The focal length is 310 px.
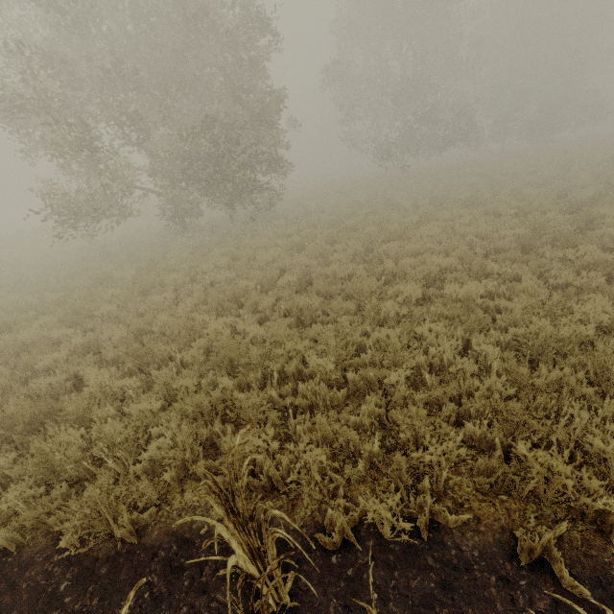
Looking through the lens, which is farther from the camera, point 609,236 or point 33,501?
point 609,236

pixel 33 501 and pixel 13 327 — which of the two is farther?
pixel 13 327

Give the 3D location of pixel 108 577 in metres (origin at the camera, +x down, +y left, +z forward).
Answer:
(2.78, 2.04, 3.16)

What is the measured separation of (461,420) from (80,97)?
18.6 m

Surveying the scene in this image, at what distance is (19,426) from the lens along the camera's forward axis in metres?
4.63

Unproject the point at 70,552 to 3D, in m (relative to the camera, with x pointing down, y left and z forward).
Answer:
(2.75, 2.65, 3.44)

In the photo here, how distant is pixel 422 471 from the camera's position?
133 inches

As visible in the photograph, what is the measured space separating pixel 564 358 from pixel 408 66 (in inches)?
1288

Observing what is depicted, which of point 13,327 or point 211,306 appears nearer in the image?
point 211,306

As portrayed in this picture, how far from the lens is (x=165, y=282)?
10555mm

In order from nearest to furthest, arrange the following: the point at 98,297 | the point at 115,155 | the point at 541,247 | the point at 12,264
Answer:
the point at 541,247 < the point at 98,297 < the point at 115,155 < the point at 12,264

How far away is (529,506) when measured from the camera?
124 inches

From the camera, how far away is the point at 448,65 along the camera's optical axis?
28.1 meters

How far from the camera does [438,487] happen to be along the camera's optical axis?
3.40 metres

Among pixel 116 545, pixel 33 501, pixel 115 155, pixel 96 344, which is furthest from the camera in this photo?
pixel 115 155

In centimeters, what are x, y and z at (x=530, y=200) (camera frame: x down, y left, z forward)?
(-482, -1005, 1384)

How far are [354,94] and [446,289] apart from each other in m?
28.8

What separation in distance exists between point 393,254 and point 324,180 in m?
34.1

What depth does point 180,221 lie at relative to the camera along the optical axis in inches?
737

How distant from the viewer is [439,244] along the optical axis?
10.8 metres

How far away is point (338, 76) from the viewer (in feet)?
87.2

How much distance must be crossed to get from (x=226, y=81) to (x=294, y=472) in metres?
18.6
